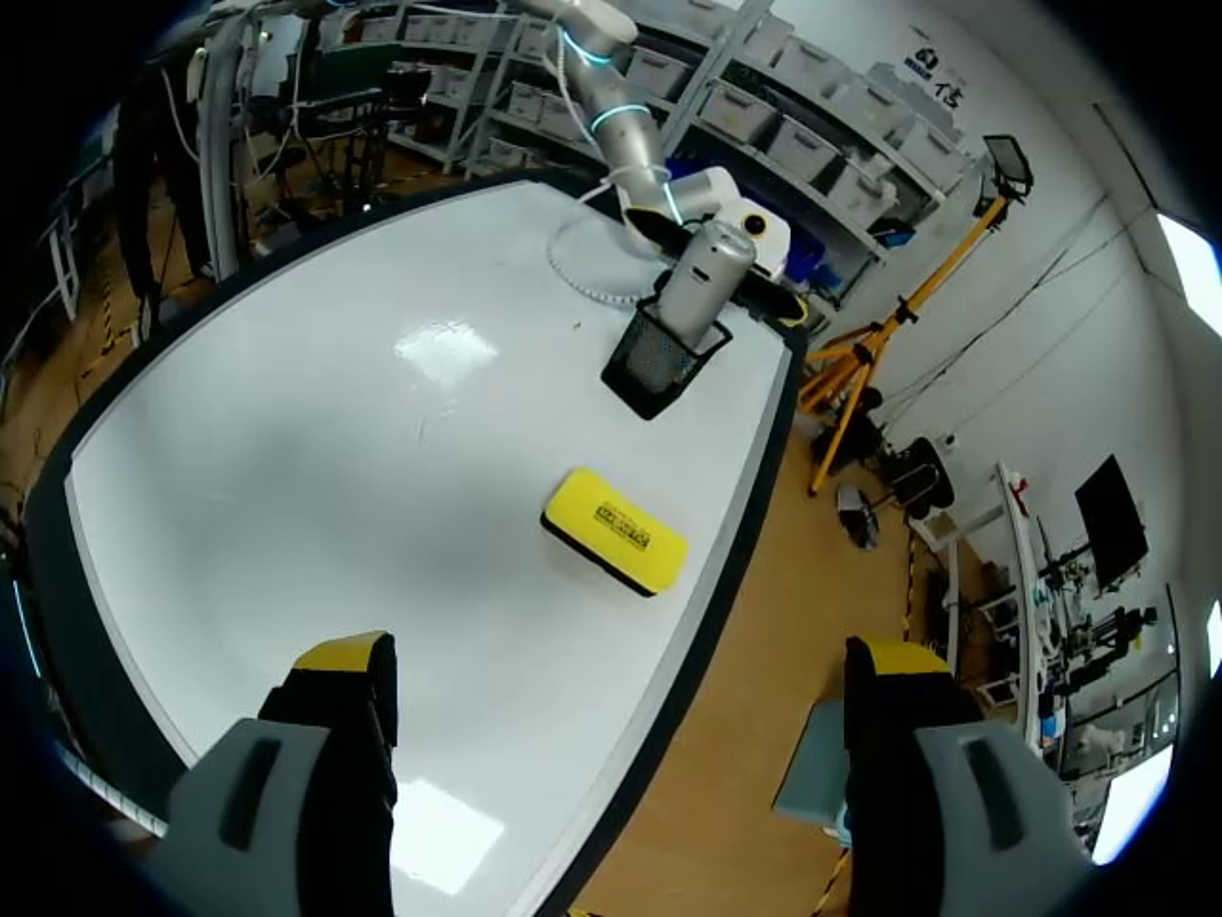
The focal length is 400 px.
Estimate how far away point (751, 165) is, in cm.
162.1
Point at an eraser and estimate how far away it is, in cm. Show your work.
Position in the image: (615, 530)
Endpoints: (557, 490), (676, 579)
Apparent size = sqrt((676 - 557)^2 + (579 - 490)^2) = 149 px
True size: about 11.1 cm
Distance from the camera = focal length * true size / apparent size = 400 * 11.1 / 149 = 29.8 cm
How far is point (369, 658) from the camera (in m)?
0.069
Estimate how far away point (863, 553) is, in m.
1.711
